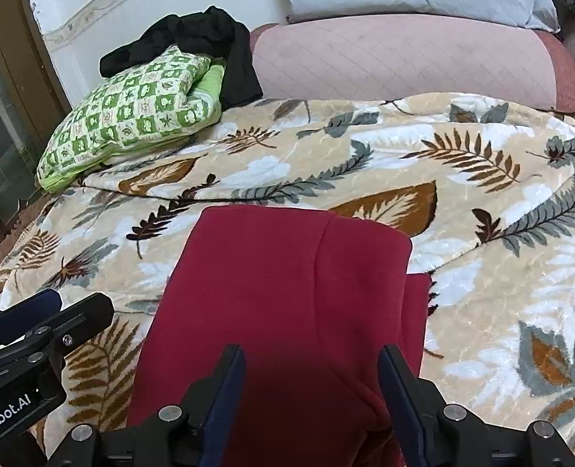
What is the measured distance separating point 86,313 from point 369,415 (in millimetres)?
147

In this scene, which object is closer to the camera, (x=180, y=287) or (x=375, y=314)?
(x=375, y=314)

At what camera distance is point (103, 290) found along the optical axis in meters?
0.34

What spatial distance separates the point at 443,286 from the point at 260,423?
0.19m

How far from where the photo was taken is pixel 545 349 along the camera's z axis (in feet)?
0.56

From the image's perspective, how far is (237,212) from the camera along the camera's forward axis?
269mm

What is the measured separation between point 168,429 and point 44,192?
3.246 ft

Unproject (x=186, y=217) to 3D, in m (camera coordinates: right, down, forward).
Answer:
(-0.138, -0.024, 0.416)

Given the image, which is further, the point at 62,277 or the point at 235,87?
the point at 235,87

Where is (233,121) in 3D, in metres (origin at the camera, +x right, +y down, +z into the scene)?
(-0.113, -0.236, 0.624)

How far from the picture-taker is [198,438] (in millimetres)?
66

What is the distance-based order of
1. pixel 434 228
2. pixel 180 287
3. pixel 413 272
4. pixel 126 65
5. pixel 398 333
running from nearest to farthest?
pixel 398 333, pixel 180 287, pixel 413 272, pixel 434 228, pixel 126 65

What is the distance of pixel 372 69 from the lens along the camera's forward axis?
1.694 feet

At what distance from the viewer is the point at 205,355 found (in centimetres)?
18.1

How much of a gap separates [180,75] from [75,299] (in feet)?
1.51

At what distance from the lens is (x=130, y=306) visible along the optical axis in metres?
0.29

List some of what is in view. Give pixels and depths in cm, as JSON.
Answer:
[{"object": "folded red garment", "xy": [284, 339], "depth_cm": 18.3}, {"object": "leaf-print blanket", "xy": [533, 268], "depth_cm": 22.8}]

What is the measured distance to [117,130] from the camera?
21.87 inches
